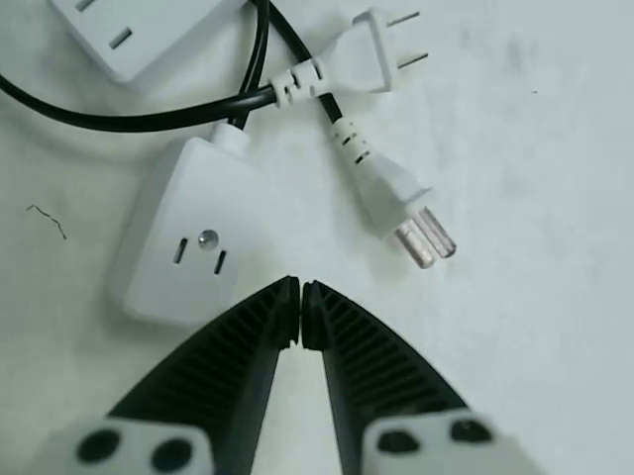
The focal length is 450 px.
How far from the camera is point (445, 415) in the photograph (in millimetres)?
79

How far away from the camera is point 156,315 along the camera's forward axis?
0.374ft

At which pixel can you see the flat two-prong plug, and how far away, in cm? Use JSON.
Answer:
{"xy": [367, 57], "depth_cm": 12.9}

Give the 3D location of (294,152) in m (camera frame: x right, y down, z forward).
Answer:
(-0.011, -0.027, 0.142)

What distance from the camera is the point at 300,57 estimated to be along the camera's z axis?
13.9 centimetres

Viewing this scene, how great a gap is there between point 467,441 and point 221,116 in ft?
0.322

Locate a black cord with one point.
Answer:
(150, 118)

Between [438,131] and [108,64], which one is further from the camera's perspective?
[438,131]

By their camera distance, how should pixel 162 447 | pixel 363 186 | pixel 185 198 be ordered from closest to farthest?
pixel 162 447 < pixel 185 198 < pixel 363 186

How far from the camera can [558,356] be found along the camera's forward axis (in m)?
0.155

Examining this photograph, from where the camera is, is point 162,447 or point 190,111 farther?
point 190,111

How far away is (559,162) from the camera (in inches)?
6.01

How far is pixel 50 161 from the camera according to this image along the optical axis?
133 mm

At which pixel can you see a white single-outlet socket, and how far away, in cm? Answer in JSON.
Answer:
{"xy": [182, 247], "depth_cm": 11.5}

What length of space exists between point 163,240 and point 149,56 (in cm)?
4.9

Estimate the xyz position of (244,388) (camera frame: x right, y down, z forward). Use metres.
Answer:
(-0.016, 0.029, 0.087)

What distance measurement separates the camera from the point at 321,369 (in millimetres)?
145

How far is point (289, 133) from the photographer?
0.141m

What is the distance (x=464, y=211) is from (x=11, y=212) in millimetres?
140

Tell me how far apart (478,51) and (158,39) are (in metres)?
0.100
